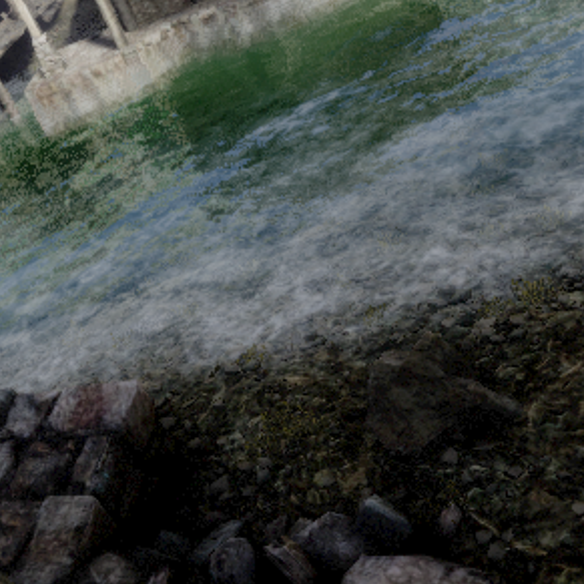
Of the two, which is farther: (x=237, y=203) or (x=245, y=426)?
(x=237, y=203)

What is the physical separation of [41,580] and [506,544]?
323 cm

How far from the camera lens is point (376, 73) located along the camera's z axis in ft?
50.9

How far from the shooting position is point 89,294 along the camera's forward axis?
38.7 feet

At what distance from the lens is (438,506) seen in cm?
475

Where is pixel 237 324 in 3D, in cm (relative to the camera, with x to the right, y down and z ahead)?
(-76, 44, 874)

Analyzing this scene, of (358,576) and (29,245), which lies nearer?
(358,576)

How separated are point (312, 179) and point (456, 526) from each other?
862 cm

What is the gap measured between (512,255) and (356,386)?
8.64 ft

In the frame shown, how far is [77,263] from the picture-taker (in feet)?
43.6

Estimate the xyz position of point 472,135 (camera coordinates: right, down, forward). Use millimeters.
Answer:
(3035, -2669, 11477)

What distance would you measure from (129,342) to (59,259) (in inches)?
211

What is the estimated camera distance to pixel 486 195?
9.53m

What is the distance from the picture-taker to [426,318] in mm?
7313

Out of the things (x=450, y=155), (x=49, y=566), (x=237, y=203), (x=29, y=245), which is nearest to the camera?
(x=49, y=566)

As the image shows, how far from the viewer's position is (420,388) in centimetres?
580

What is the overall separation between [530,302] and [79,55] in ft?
67.6

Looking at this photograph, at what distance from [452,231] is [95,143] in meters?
13.9

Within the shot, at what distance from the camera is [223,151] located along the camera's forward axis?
15.3m

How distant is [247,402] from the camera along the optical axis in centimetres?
702

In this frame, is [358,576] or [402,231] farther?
[402,231]

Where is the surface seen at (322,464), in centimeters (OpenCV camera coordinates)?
(25, 154, 575)

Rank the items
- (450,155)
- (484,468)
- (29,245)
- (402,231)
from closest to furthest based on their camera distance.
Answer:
1. (484,468)
2. (402,231)
3. (450,155)
4. (29,245)
